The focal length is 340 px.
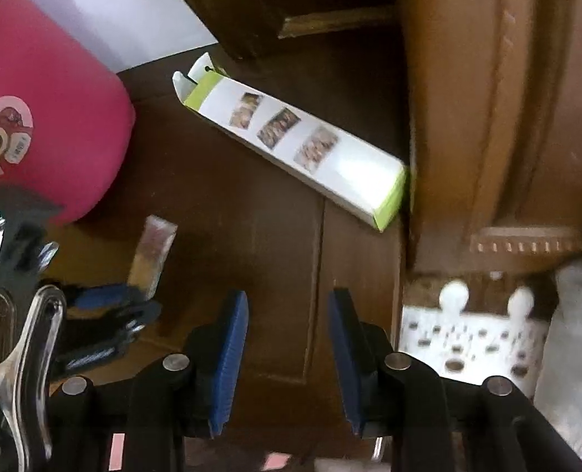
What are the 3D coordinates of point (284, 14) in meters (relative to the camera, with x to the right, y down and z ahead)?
(-0.006, -0.192, 0.252)

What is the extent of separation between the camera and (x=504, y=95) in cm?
11.6

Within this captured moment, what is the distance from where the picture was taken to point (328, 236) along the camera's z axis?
251 millimetres

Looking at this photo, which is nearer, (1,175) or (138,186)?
(1,175)

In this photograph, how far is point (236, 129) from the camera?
0.23 m

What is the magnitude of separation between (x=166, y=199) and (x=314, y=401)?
0.717 ft

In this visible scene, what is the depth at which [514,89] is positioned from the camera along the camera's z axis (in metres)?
0.11

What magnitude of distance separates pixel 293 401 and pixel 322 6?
32.0 centimetres

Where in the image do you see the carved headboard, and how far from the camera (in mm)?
[484, 32], 97 mm

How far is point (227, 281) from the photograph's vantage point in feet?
0.89

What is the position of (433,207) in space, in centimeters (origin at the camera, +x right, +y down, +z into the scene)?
(8.4, -1.6, 18.9)

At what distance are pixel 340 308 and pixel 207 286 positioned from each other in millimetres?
192

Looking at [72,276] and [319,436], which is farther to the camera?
[72,276]

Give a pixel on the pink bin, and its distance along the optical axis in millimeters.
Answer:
(12, 115), 182 millimeters

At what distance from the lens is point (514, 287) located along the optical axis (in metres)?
0.25

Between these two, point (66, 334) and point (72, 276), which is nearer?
point (66, 334)

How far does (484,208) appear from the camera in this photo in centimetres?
17.8

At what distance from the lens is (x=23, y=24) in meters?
0.16

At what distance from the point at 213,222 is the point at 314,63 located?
17.0 cm

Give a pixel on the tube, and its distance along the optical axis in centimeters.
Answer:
(153, 251), 27.3 centimeters
